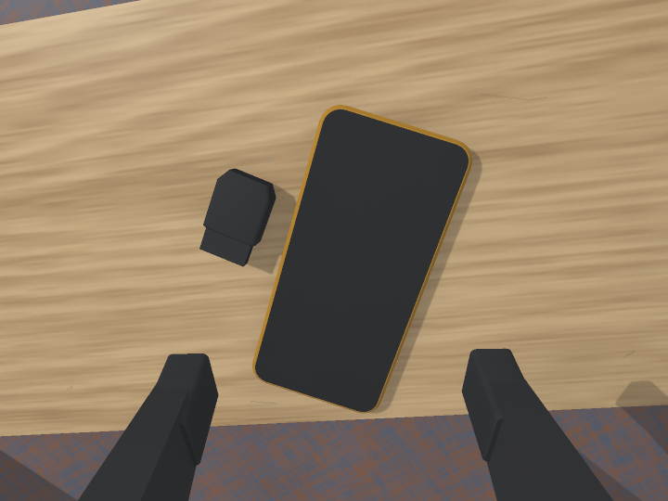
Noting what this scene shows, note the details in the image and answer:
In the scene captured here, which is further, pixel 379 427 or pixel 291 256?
pixel 379 427

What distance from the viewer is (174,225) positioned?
0.719 ft

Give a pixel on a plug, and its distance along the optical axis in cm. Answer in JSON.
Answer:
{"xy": [237, 215], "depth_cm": 20.0}

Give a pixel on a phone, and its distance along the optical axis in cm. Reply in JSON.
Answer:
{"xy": [358, 256], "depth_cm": 20.6}

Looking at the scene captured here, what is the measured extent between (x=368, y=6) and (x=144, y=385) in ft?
0.761

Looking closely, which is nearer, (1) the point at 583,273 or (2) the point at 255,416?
(1) the point at 583,273

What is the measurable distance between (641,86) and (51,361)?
33.5 centimetres

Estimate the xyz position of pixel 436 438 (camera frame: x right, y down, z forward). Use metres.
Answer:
(0.058, 0.107, 0.240)

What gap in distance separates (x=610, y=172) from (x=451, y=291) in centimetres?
9.0

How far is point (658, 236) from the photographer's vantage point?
19.8cm

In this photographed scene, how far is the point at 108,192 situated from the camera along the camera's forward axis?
218 mm

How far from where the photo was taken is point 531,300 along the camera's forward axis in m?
0.212

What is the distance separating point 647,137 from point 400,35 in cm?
11.9

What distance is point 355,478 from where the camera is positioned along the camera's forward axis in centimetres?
25.2

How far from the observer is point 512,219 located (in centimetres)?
20.2

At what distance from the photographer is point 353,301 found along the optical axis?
212mm

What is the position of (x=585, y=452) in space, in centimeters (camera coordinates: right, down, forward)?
(13.9, 11.2, 23.4)

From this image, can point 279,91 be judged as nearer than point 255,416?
Yes

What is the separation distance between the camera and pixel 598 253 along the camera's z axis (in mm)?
203
